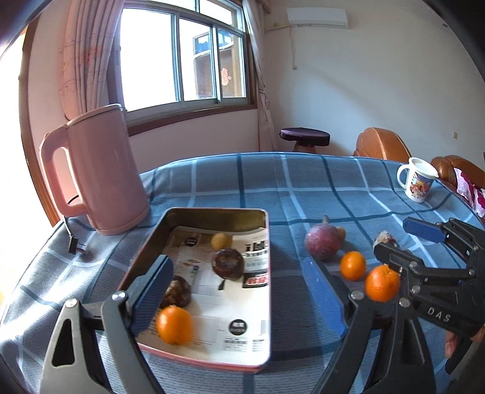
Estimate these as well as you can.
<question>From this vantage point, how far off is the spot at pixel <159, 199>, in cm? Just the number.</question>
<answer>38.8</answer>
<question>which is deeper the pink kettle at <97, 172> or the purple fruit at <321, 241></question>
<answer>pink kettle</answer>
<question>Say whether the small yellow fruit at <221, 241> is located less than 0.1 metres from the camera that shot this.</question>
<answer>Nope</answer>
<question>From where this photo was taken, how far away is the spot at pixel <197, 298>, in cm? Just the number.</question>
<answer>18.8</answer>
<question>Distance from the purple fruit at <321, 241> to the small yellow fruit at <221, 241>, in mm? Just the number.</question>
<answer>127</answer>
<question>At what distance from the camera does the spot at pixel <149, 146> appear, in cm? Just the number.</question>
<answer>105.1</answer>
